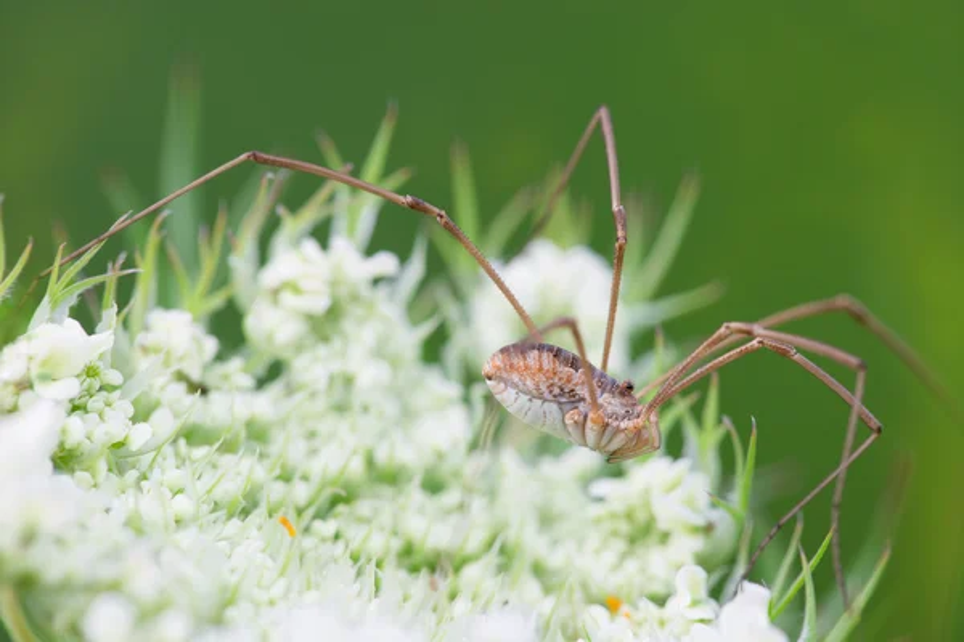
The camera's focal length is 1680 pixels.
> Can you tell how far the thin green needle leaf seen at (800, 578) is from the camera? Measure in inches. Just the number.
2.2
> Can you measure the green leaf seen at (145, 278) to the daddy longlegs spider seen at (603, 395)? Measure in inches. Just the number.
0.7
